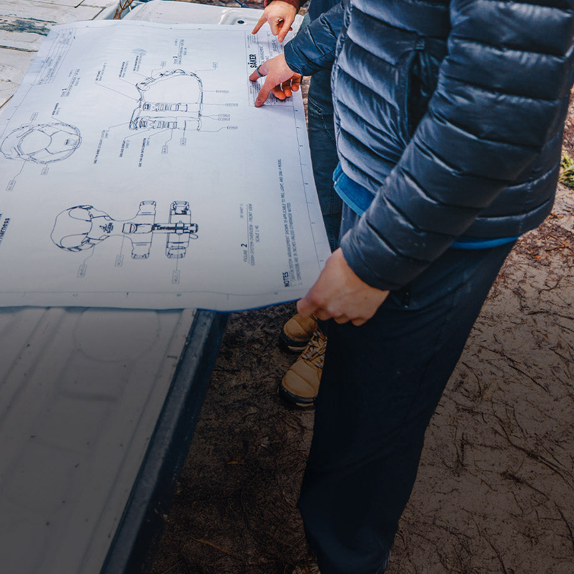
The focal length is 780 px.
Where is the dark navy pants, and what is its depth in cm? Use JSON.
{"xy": [385, 409], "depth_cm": 154.3}
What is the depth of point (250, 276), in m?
1.569
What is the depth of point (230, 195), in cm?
174.5
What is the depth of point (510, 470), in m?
2.317
